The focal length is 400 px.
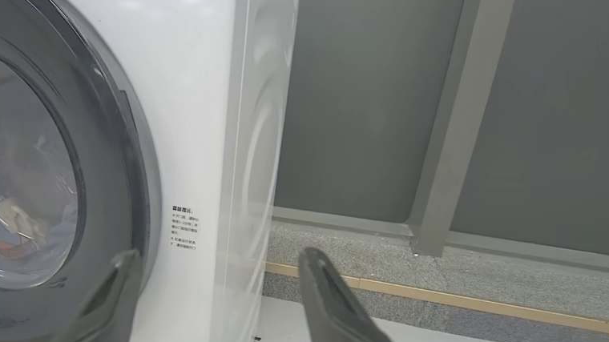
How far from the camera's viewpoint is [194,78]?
1.227 feet

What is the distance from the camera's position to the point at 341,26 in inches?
50.03

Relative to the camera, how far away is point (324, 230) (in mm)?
1325

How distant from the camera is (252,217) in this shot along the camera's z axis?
60.5 centimetres

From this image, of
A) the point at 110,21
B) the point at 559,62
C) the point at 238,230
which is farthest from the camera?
the point at 559,62

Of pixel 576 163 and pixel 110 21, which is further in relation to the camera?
pixel 576 163

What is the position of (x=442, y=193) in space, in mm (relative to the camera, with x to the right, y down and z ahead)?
(399, 70, 1274)

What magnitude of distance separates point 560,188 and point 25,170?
1431 mm

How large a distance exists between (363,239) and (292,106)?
484 mm

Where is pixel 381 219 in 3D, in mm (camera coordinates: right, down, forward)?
(249, 164, 1400)

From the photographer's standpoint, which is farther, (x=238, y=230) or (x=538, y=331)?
(x=538, y=331)

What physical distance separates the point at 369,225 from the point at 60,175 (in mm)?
1058

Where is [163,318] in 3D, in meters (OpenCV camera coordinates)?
(-0.165, 0.176, 0.437)

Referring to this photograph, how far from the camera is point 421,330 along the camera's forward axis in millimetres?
1117

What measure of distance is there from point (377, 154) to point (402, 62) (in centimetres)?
28.4

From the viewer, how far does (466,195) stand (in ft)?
4.477

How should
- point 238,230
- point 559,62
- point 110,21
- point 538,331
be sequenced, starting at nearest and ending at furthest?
point 110,21
point 238,230
point 538,331
point 559,62

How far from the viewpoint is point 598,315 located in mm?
1114

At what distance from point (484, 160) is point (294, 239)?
2.038 ft

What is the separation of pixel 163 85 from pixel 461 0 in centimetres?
110.5

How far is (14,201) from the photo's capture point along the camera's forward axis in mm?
523

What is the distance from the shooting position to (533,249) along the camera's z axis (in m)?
1.377

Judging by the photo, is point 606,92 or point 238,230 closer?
point 238,230
